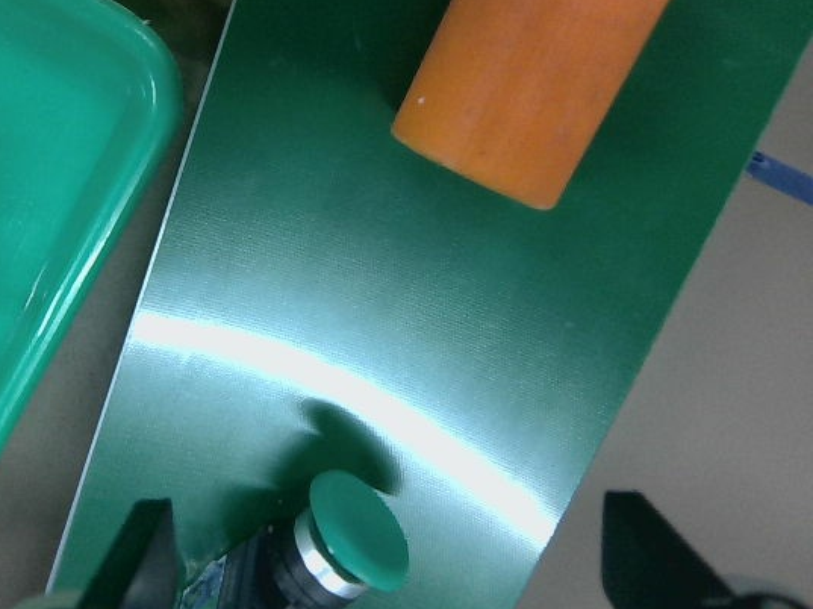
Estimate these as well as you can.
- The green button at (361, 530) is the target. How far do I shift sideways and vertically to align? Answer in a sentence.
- Move 0.3 cm to the left and 2.5 cm down.
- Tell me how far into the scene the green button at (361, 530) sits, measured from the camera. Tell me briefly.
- Depth: 20.2 cm.
